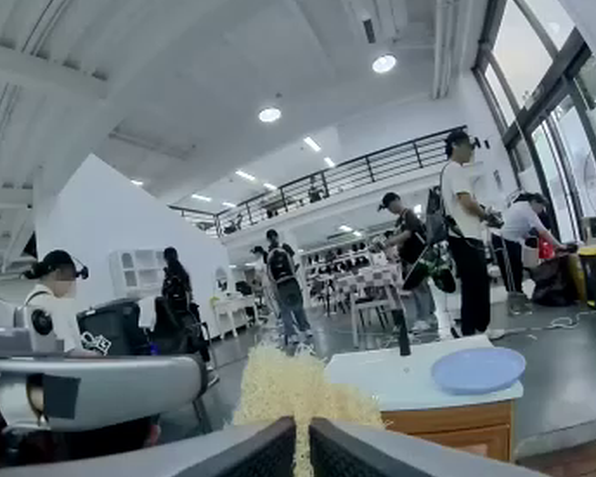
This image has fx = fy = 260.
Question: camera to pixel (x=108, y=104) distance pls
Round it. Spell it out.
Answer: One hundred sixty-two centimetres

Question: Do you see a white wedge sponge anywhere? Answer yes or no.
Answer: No

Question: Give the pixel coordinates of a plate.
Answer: (x=479, y=366)

